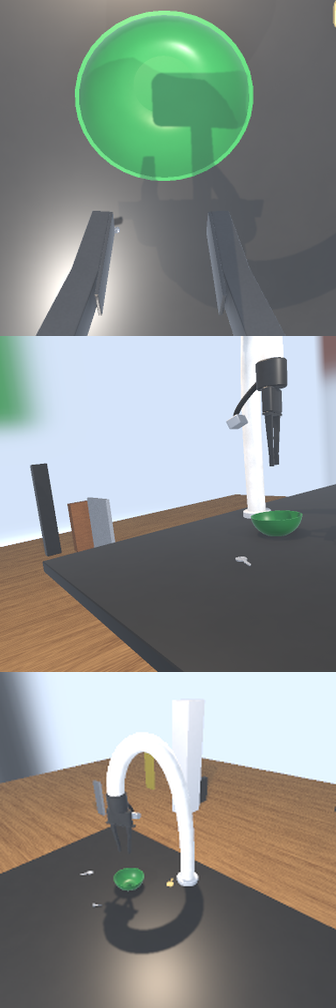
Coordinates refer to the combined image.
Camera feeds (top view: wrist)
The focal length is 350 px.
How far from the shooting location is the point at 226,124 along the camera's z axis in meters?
0.271

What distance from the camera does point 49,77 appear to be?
27.8 centimetres

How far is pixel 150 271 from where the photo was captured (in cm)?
38.3

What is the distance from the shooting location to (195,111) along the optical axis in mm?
290

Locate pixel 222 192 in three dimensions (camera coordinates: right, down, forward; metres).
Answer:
(0.052, 0.023, 0.335)

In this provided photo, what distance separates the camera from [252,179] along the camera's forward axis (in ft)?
1.081

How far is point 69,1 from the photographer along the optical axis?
249mm

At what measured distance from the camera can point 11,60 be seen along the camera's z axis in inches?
10.59

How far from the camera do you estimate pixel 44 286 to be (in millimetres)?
395

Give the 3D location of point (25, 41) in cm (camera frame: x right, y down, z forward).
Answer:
(-11.8, -10.3, 26.2)
